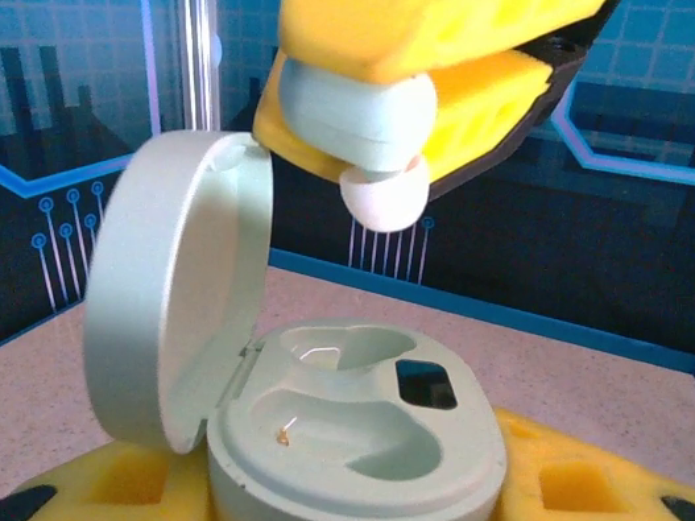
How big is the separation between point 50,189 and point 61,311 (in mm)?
153

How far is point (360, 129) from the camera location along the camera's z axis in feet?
0.202

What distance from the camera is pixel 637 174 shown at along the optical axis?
1.909 ft

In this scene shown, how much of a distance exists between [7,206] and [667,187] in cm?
73.1

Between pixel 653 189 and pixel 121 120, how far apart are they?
2.152 ft

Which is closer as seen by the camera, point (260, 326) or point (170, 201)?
point (170, 201)

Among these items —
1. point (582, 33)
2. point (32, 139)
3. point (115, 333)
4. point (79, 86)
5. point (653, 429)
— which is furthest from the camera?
point (79, 86)

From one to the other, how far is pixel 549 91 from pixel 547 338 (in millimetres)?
572

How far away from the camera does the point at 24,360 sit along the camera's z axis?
0.531m

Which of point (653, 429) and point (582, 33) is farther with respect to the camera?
point (653, 429)

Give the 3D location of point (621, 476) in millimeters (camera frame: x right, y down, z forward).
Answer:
(38, 30, 70)

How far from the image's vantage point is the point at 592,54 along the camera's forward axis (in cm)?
55.5

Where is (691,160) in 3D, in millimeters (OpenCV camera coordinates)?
(378, -110, 555)

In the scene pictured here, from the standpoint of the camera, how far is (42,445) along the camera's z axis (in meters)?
0.433

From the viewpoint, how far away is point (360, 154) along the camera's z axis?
0.064m

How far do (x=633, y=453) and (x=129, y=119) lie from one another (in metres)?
0.687

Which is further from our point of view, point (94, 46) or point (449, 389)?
point (94, 46)

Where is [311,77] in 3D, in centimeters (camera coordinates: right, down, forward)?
(-0.4, -2.2, 6.2)

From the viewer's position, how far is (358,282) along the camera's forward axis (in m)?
0.754

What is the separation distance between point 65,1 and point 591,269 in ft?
2.264

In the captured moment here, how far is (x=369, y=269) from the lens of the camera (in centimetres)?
77.7

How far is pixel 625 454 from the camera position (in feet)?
1.518

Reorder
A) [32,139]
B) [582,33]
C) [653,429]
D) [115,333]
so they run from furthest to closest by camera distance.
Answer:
1. [32,139]
2. [653,429]
3. [582,33]
4. [115,333]
